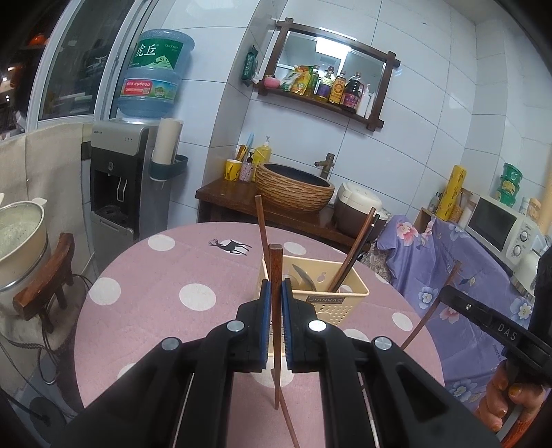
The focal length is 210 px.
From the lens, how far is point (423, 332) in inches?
16.14

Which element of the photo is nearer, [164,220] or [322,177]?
[164,220]

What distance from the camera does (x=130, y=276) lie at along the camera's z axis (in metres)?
0.338

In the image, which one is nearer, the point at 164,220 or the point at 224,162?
the point at 164,220

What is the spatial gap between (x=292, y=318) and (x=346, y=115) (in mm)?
1211

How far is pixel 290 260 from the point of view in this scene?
0.287m

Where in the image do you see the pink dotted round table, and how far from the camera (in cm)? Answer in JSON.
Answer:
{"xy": [155, 276], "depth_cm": 36.6}

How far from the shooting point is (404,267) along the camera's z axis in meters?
0.807

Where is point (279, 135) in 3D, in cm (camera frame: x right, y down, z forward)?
(1.9, -55.8, 115.0)

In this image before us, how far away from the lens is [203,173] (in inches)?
34.76

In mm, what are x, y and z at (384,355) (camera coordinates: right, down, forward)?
(36, 41, 55)

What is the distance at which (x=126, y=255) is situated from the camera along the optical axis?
38.1 cm

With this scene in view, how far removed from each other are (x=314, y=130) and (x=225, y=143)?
0.514m

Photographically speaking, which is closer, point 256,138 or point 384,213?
point 384,213

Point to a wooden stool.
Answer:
(45,283)

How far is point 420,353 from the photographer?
0.345 metres

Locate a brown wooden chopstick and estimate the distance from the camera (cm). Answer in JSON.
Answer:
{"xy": [276, 262], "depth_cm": 11.7}

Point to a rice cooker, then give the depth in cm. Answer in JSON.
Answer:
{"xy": [359, 210], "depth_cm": 77.9}

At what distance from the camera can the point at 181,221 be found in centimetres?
99.5

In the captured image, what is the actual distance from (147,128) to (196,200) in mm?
433

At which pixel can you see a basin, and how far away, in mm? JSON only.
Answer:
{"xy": [293, 190], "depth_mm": 838}

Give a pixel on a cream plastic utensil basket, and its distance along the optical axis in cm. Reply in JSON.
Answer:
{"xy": [331, 303], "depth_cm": 24.7}

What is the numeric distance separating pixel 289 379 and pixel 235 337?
0.892 feet
